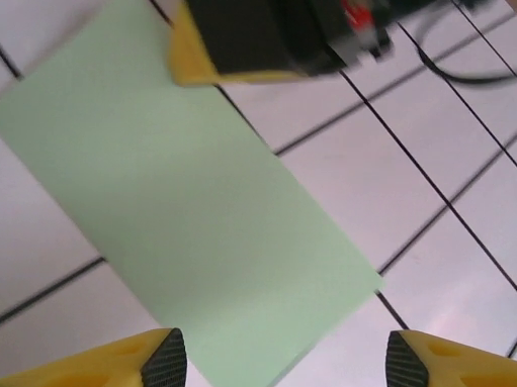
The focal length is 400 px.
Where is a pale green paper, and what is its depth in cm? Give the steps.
Position in the image: (195, 214)
Edges: (59, 52), (310, 347)
Span in the image = √((310 − 59)² + (347 − 52)²) = 387 px
True span ≈ 21.9 cm
Distance = focal length × true span ÷ span in the image = 400 × 21.9 ÷ 387 = 22.6 cm
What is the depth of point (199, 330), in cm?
20.0
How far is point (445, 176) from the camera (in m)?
0.31
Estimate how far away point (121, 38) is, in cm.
24.6
